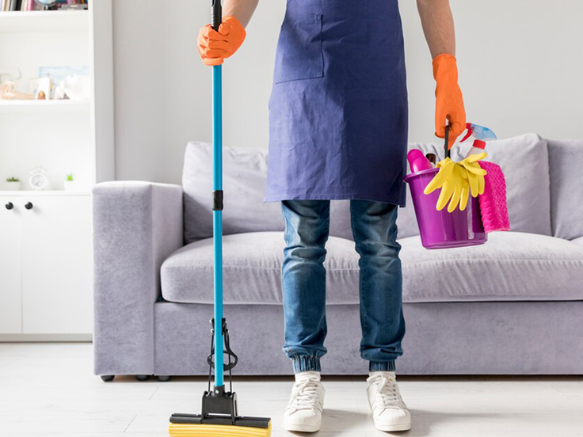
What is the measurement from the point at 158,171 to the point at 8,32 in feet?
2.89

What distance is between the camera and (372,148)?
4.60 feet

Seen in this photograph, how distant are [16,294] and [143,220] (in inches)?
34.8

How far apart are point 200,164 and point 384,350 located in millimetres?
1154

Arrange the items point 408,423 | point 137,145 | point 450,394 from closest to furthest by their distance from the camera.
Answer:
point 408,423 < point 450,394 < point 137,145

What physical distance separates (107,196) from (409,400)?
1.00 m

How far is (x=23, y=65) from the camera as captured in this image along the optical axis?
2.66 m

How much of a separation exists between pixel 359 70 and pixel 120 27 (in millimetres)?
1615

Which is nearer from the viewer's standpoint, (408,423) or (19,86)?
(408,423)

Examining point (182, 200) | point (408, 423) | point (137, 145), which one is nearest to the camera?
point (408, 423)

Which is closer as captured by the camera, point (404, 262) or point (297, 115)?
point (297, 115)

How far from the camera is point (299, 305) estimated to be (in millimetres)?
1425

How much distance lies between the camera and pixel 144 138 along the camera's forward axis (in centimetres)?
267

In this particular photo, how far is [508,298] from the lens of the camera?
1772 millimetres

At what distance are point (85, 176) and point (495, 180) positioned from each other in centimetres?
190

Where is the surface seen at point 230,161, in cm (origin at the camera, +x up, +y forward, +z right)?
(22, 234, -23)

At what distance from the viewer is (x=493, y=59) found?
264 cm

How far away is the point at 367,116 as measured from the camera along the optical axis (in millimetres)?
1402

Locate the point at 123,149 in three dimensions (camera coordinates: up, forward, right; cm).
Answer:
(30, 265, -73)

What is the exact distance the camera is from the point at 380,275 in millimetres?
1430

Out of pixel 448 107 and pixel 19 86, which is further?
pixel 19 86

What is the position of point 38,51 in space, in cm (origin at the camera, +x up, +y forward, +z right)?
(73, 266, -110)

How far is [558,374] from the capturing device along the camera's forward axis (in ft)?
5.90
